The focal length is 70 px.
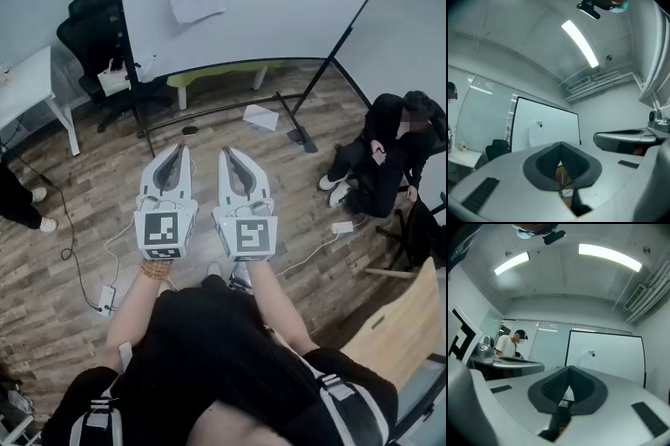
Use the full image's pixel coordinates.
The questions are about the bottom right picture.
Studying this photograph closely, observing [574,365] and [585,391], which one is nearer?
[585,391]

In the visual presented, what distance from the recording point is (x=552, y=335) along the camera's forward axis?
187.0cm

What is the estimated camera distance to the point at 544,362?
163.1 centimetres

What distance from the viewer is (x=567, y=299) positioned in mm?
2286

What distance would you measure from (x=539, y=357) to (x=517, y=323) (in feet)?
5.182

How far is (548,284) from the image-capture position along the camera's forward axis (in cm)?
185.4

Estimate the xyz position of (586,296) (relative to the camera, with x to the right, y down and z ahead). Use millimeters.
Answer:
(1001, -1464, 2112)

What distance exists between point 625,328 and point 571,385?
2626mm

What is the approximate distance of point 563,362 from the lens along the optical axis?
1556 mm

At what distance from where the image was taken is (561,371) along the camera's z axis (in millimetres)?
88

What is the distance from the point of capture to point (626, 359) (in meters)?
0.537

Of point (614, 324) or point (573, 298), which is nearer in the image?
point (614, 324)

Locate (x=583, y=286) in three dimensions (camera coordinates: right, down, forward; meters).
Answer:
(0.700, -1.474, 1.592)

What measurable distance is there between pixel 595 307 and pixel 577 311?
2.226 feet

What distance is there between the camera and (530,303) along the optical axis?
100.43 inches

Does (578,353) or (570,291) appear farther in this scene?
(570,291)

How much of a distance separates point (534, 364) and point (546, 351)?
1671 millimetres
